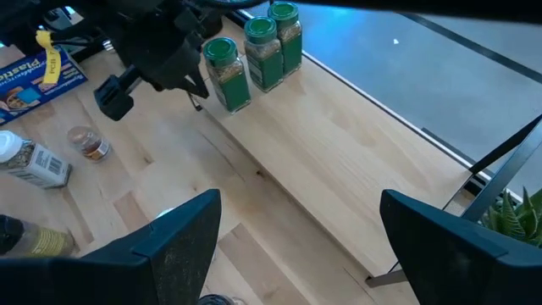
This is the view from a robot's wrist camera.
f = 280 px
[request] Relative to the gripper, how far over to the left or right is the small green plant at <517, 222>?
[reply] right 251 millimeters
[request] Depth estimate for the small green plant at <517, 222>, please.
[reply] 298 millimeters
[request] In the wrist camera image, does the gripper need to move up or down to point straight at the small green plant at <517, 222>?
[reply] down
